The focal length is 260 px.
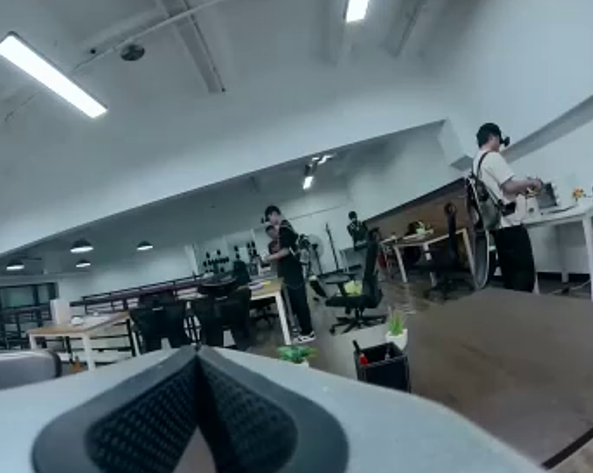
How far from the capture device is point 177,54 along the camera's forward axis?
237.3 cm

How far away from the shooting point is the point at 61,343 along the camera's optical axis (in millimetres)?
3184

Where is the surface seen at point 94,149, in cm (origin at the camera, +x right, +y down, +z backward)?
(-293.9, -132.6, -294.7)

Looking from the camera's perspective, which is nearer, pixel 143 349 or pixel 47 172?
pixel 143 349

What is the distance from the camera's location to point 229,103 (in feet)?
10.354

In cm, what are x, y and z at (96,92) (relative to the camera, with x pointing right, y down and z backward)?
(-237.8, -185.8, -229.8)

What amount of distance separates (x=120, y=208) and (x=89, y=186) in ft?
2.355

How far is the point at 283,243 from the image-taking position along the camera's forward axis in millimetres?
3156

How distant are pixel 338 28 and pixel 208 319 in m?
3.376

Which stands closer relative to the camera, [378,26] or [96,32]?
[96,32]

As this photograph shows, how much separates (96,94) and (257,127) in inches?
85.92

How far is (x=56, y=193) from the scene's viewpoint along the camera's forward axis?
287.1 centimetres

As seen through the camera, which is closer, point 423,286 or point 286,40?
point 286,40

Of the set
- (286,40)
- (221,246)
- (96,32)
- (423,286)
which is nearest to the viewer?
(96,32)

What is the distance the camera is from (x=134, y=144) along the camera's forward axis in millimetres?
3018

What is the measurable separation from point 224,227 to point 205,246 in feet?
1.822

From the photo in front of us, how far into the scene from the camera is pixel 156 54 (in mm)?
2237

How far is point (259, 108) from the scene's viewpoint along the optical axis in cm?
317.8

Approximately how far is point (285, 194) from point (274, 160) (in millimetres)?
2444

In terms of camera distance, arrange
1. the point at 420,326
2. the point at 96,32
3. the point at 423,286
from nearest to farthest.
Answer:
1. the point at 420,326
2. the point at 96,32
3. the point at 423,286

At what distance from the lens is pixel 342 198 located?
18.737ft

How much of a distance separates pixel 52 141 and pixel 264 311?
459.1cm

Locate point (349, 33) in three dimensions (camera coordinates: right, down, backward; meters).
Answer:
(0.769, -2.255, -2.634)
